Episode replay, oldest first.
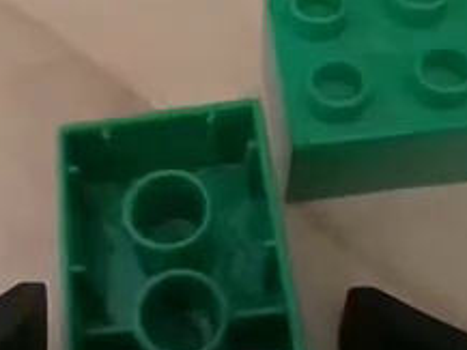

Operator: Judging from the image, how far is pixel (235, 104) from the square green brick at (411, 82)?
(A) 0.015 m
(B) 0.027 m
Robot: (B) 0.027 m
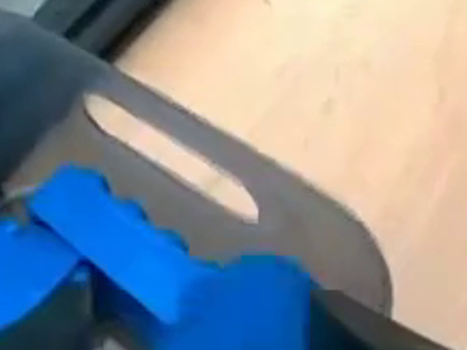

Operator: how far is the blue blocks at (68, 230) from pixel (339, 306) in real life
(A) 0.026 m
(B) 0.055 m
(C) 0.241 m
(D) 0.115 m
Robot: (D) 0.115 m
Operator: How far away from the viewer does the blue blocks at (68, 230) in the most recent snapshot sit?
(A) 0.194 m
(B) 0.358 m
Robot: (A) 0.194 m
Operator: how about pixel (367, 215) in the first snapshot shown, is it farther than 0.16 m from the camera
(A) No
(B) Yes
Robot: (A) No
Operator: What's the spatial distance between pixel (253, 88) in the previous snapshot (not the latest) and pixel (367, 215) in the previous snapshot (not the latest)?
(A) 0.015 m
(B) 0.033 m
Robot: (B) 0.033 m
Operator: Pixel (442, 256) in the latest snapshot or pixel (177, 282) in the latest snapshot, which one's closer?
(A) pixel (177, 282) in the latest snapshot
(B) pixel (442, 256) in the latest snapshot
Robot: (A) pixel (177, 282) in the latest snapshot
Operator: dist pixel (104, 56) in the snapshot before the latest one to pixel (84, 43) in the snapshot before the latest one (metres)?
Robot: 0.006 m
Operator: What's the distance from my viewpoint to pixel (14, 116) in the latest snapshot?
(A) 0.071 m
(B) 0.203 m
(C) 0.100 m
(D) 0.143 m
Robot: (B) 0.203 m
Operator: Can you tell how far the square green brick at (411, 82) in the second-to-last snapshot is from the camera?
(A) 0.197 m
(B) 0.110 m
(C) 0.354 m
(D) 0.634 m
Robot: (B) 0.110 m
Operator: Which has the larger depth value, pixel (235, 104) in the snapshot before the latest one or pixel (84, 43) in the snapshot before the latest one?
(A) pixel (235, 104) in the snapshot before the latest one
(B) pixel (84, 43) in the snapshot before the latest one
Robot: (B) pixel (84, 43) in the snapshot before the latest one
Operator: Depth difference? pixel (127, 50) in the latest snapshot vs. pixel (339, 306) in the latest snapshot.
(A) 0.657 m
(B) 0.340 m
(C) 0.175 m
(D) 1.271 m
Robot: (C) 0.175 m
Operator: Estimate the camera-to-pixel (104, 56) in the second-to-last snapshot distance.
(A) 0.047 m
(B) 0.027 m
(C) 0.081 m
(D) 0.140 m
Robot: (D) 0.140 m
